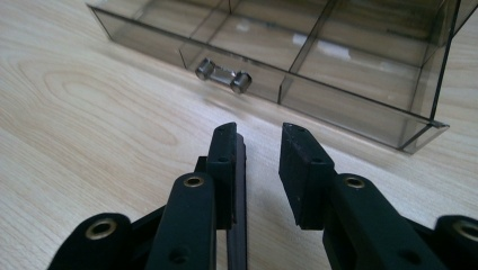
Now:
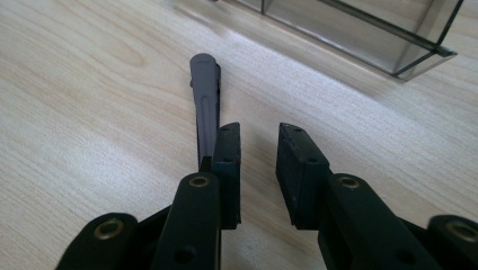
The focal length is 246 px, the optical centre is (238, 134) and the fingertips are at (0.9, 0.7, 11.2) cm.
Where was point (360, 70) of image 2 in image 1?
[368, 146]
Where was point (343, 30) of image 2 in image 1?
[347, 115]
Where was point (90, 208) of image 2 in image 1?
out of view
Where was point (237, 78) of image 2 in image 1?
[259, 154]
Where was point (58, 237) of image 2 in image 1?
out of view
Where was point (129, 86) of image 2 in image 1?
[162, 161]
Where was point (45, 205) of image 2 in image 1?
out of view
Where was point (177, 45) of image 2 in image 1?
[207, 128]
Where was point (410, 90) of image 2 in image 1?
[418, 162]
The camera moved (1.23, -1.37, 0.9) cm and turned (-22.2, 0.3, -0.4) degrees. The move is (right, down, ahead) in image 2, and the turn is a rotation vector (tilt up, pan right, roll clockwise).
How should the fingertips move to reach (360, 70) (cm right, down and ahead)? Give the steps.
Same point in image 1: (368, 146)
Lens distortion: small
Without the rotation = (368, 146) rotated by (22.2, -0.3, 0.4) degrees = (374, 48)
Disparity in y = 48 - 70 = -22 px
Pixels from centre = 48 - 134 = -86 px
Depth = (focal length * move down - pixels from centre * move ahead) / disparity = (246 * (-1.37) - (-86) * 0.9) / (-22) = (-337.02 - (-77.4)) / (-22) = -259.62 / (-22) = 11.8 cm
Right of the camera = (x - centre x) * depth / focal length = (360 - 238) * 11.8 / 246 = 5.9 cm
Down from the camera = (y - centre y) * depth / focal length = (70 - 134) * 11.8 / 246 = -3.1 cm
From the fingertips = (right, down, depth) - fingertips = (5.9, -3.1, 11.8) - (0.9, 0.7, 11.2) = (5.0, -3.8, 0.6) cm
Would closing now pinch that exact spot? no
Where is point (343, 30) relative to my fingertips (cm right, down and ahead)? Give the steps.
Same point in image 1: (347, 115)
Lens distortion: small
Without the rotation = (347, 115) rotated by (22.2, -0.3, 0.4) degrees = (358, 12)
Disparity in y = 12 - 30 = -18 px
Pixels from centre = 12 - 134 = -122 px
Depth = (focal length * move down - pixels from centre * move ahead) / disparity = (246 * (-1.37) - (-122) * 0.9) / (-18) = (-337.02 - (-109.8)) / (-18) = -227.22 / (-18) = 12.6 cm
Right of the camera = (x - centre x) * depth / focal length = (343 - 238) * 12.6 / 246 = 5.4 cm
Down from the camera = (y - centre y) * depth / focal length = (30 - 134) * 12.6 / 246 = -5.3 cm
From the fingertips = (right, down, depth) - fingertips = (5.4, -5.3, 12.6) - (0.9, 0.7, 11.2) = (4.5, -6.0, 1.4) cm
Would closing now pinch that exact spot? no
